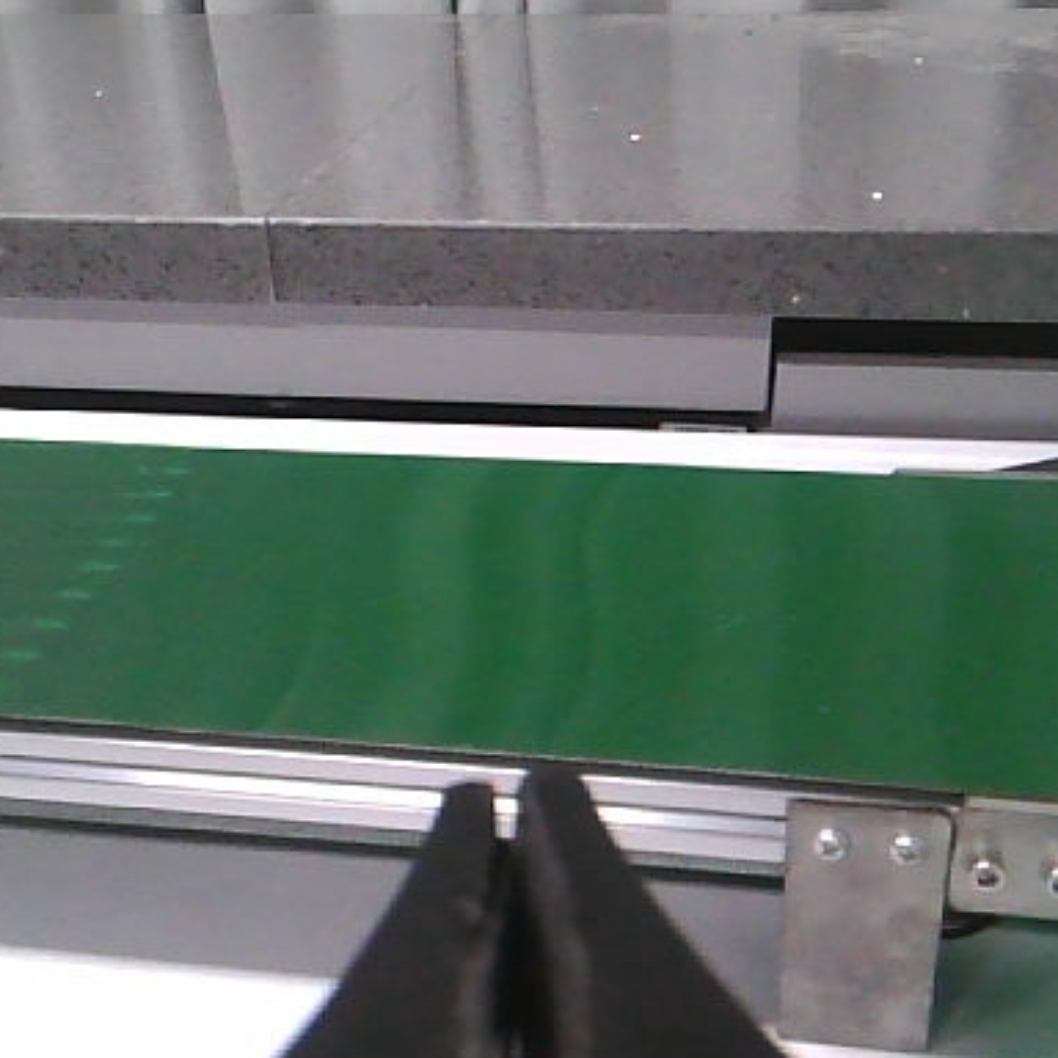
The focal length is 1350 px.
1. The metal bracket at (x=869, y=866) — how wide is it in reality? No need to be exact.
3 centimeters, roughly.
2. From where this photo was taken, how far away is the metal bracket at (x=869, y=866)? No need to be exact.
Estimated at 29 centimeters.
